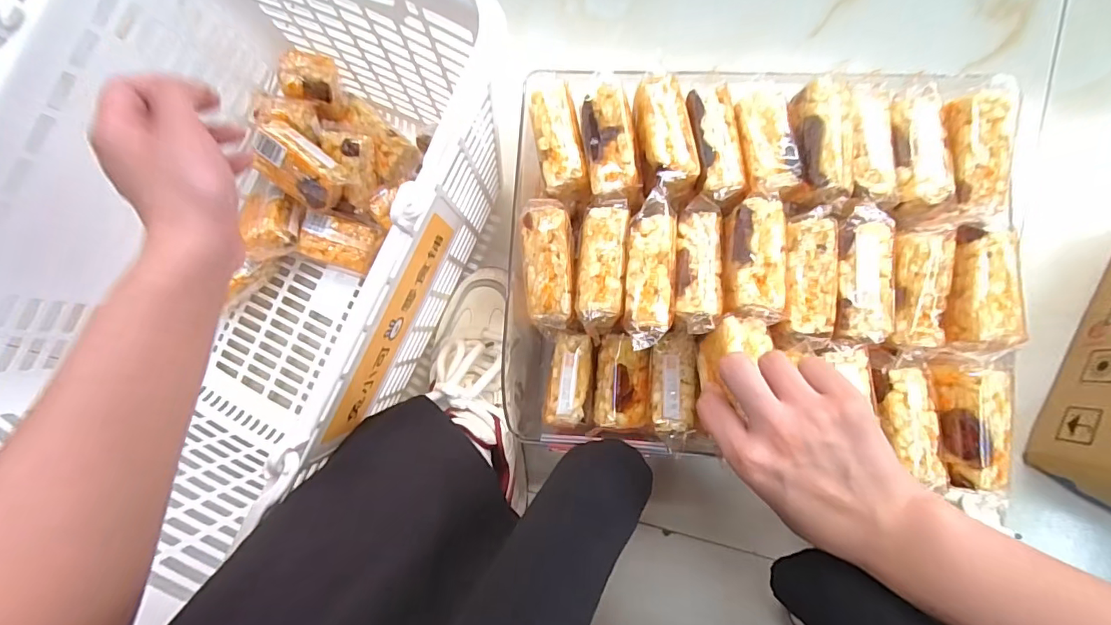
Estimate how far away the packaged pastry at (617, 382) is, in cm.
38.7
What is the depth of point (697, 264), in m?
0.32
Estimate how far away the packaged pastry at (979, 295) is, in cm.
31.0
